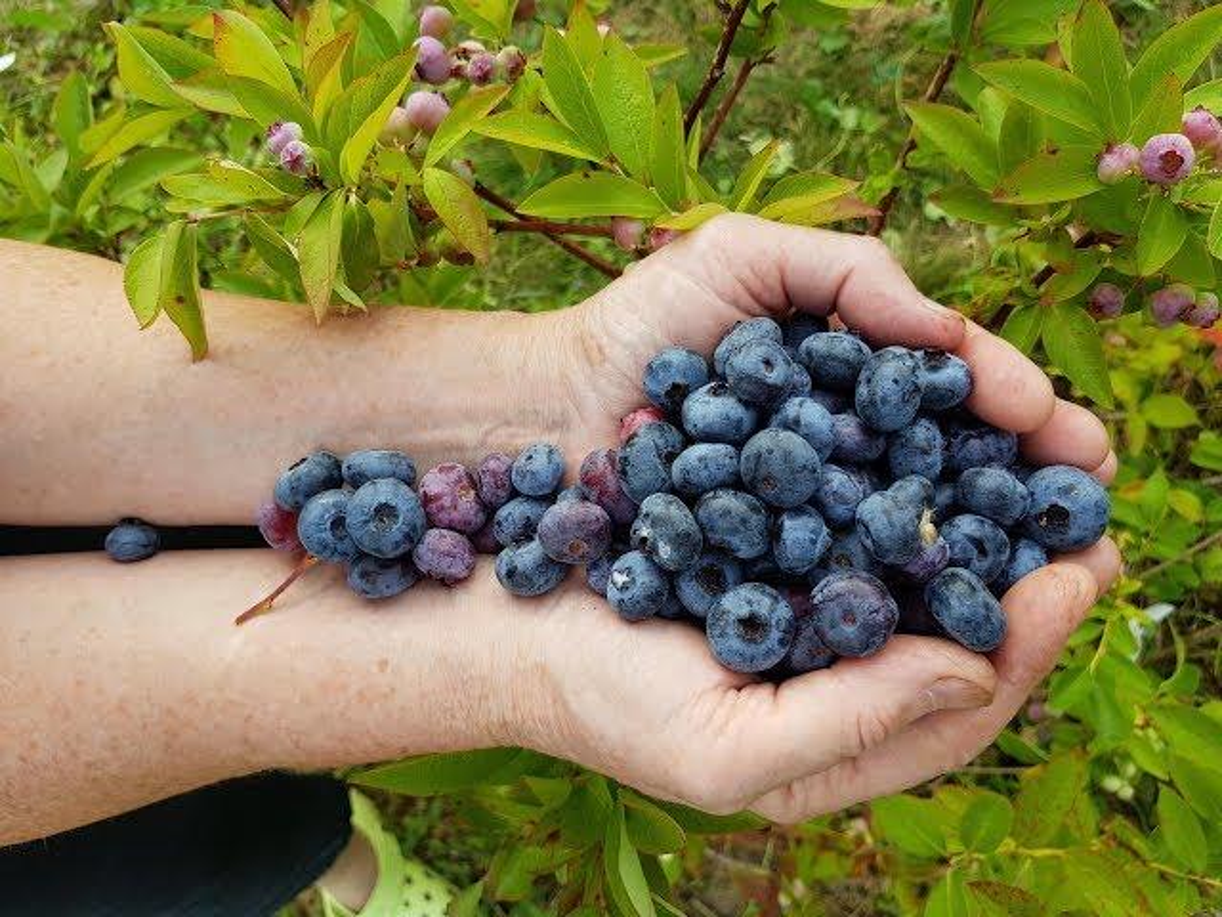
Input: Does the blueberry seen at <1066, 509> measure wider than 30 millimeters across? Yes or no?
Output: no
